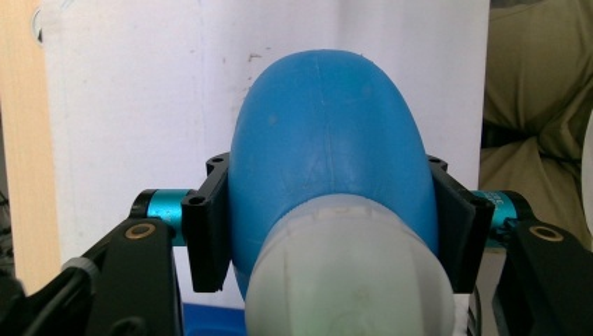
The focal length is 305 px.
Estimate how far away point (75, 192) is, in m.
0.382
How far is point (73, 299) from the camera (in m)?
0.062
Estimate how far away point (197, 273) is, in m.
0.083
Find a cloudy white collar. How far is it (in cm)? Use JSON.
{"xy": [350, 273], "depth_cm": 5.5}
